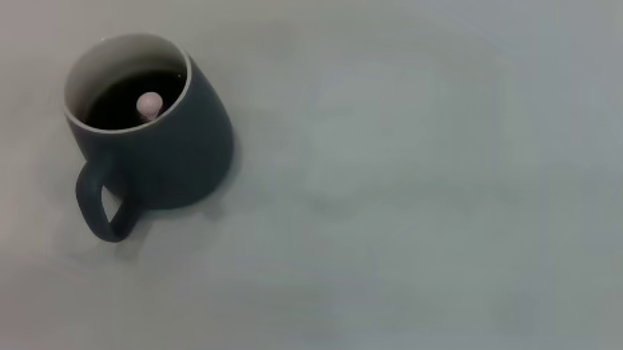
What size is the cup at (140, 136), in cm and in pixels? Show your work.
Physical span ≈ 11.3 cm
Endpoints: (95, 47), (176, 207)
Apparent span = √((176 − 95)² + (207 − 47)²) = 179 px
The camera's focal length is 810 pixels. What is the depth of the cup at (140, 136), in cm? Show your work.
Depth = focal length × physical span ÷ apparent span = 810 × 11.3 ÷ 179 = 51.1 cm
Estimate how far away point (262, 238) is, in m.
0.55
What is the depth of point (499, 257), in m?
0.54
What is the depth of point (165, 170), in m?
0.52
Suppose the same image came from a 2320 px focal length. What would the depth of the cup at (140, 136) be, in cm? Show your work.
Depth = focal length × physical span ÷ apparent span = 2320 × 11.3 ÷ 179 = 146.5 cm
